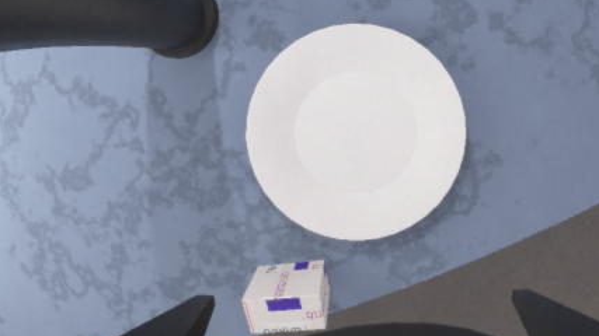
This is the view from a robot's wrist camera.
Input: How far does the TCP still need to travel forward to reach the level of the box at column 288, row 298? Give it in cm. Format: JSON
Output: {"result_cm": 22.8}
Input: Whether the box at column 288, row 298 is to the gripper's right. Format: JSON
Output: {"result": false}
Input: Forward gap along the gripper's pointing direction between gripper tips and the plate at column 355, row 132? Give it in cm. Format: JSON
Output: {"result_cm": 31.1}
